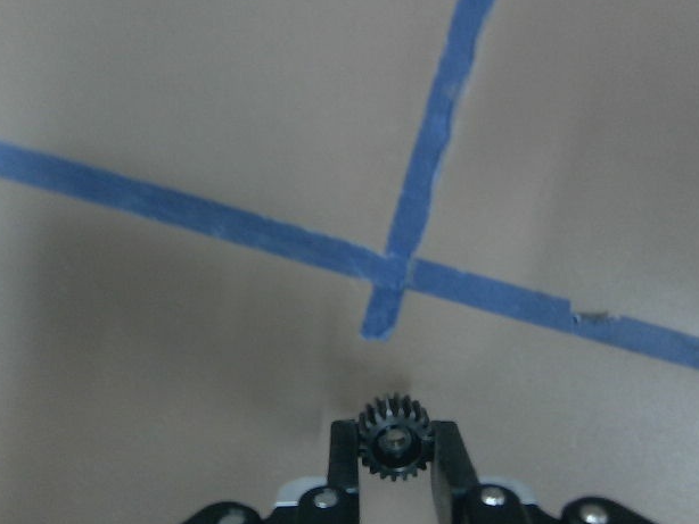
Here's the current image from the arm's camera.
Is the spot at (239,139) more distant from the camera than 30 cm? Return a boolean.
false
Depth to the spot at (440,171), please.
15.4 cm
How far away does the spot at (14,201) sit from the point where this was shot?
15.2 cm
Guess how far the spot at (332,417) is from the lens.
16.6 cm
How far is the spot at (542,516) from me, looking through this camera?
10.5 cm
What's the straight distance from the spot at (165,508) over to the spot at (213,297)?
7.3 cm
